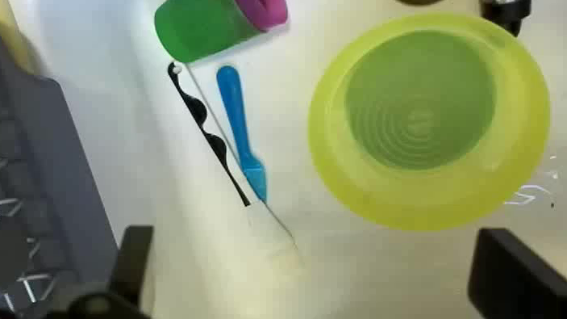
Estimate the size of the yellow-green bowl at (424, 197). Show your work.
Actual size ~ 18.2 cm
Edge pixels: (428, 14), (428, 230)
Size in pixels = 230 - 14 = 216 px
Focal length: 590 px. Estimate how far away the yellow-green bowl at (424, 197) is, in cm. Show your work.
Distance from the camera = focal length * actual size / size in pixels = 590 * 18.2 / 216 = 49.7 cm
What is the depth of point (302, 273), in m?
0.622
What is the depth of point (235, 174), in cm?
60.3
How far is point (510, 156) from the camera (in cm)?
49.4
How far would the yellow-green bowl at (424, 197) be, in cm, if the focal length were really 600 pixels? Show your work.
Distance from the camera = focal length * actual size / size in pixels = 600 * 18.2 / 216 = 50.6 cm
